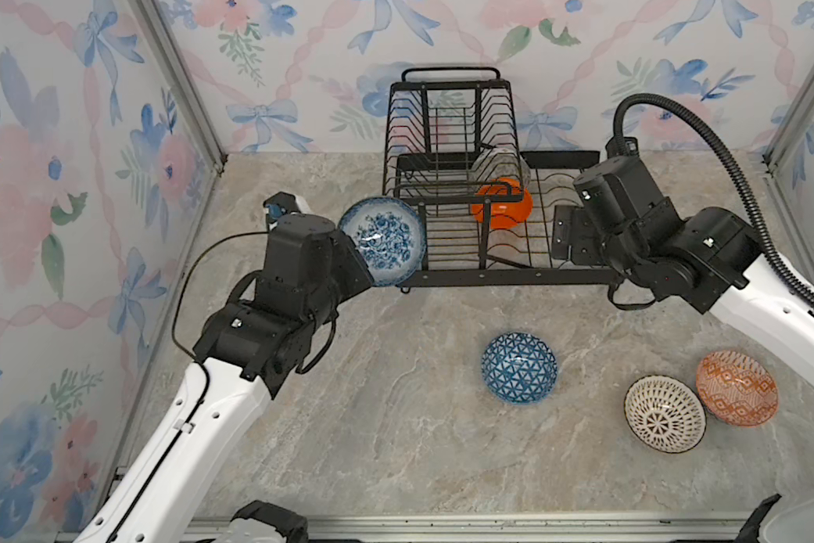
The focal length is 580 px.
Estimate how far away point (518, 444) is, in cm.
86.3
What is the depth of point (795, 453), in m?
0.856
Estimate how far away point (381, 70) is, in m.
1.091
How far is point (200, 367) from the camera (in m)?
0.491
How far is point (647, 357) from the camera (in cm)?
94.8
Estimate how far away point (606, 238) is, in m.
0.621
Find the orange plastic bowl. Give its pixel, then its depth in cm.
(504, 215), 109.0 cm
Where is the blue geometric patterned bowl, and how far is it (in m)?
(521, 368), 0.922 m
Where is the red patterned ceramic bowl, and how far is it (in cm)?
(734, 388), 90.2 cm
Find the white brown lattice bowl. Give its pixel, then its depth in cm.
(667, 415), 87.2 cm
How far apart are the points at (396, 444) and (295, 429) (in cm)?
15.6
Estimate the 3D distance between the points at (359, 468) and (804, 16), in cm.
103.7
